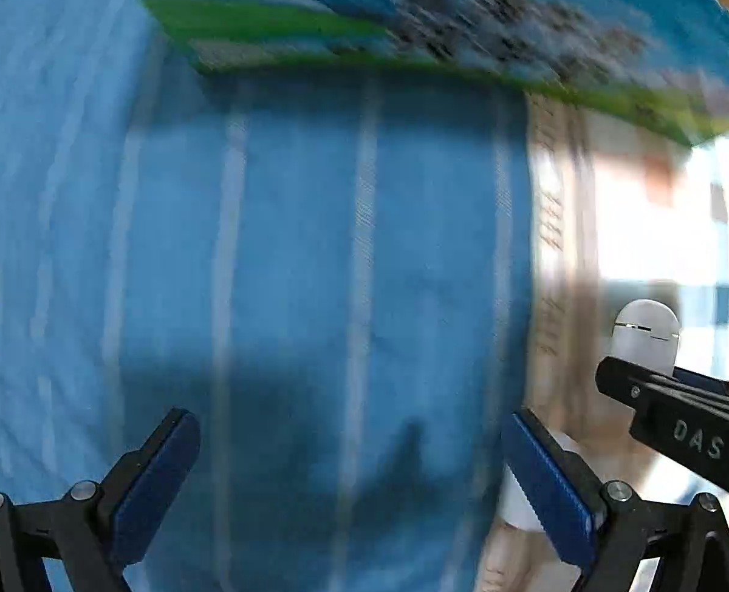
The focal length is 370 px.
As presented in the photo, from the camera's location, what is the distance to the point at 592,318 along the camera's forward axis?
0.153 m

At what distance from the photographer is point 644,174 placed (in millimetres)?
154

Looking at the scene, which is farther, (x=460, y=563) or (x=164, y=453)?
(x=460, y=563)

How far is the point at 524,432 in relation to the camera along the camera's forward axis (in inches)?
3.74

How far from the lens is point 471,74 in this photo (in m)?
0.147

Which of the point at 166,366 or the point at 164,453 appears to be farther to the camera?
the point at 166,366

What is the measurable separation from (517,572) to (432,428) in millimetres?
110

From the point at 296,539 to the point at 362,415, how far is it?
0.249 feet

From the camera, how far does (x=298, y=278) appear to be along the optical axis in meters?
0.154

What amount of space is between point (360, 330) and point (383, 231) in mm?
42

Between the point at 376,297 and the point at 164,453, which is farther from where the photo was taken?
the point at 376,297

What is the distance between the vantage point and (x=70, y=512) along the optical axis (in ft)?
0.157

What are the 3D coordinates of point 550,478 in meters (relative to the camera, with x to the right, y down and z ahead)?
(0.047, 0.045, 0.076)

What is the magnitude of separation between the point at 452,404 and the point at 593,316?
8.0 cm

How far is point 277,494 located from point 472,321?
0.391 ft

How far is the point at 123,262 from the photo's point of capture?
0.507 ft

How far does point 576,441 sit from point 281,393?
0.471 ft

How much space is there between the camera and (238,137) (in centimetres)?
15.5

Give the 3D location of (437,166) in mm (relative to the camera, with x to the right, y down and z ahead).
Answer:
(32, -57, 154)

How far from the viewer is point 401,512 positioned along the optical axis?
153mm

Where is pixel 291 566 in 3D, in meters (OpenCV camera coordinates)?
(-0.036, 0.140, 0.153)
